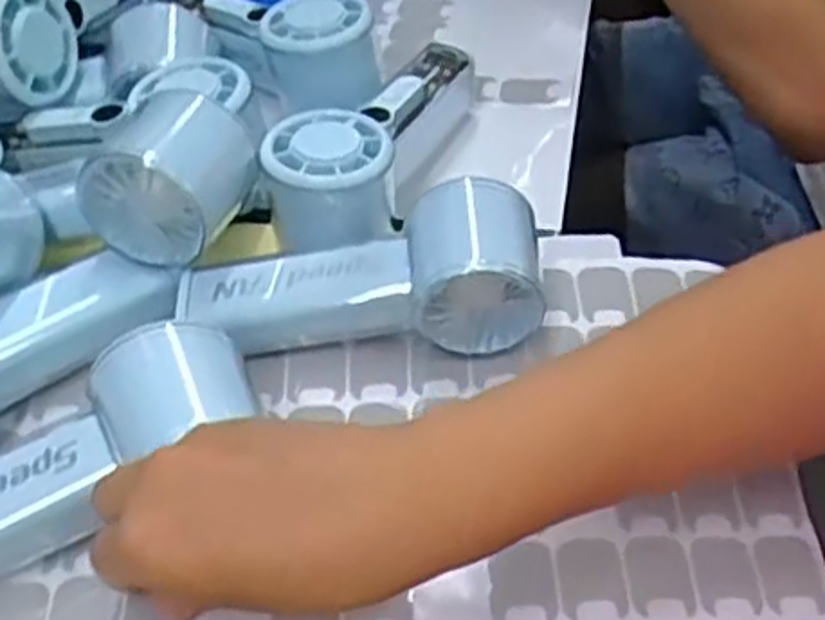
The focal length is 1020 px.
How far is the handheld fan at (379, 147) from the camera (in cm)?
50.6
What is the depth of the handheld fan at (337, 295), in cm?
43.8
